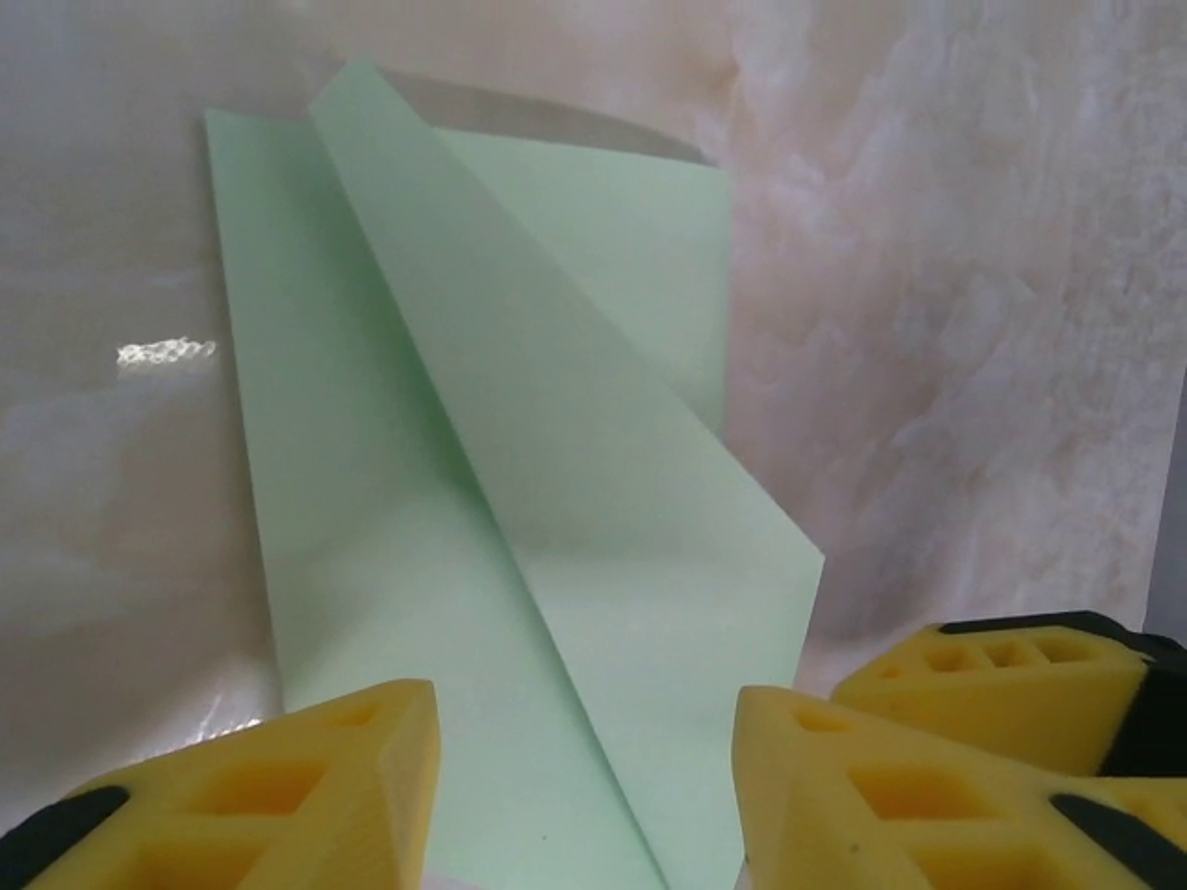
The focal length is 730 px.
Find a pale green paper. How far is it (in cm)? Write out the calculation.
Position in the image: (394, 579)
Edge pixels: (267, 578), (472, 483)
Size in the image = sqrt((472 - 267)^2 + (578 - 483)^2) = 226 px
Real size: about 3.4 cm
Distance = focal length * real size / size in the image = 730 * 3.4 / 226 = 11.0 cm
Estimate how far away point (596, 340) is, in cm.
12.2
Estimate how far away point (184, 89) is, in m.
0.09
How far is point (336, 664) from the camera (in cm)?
11.1
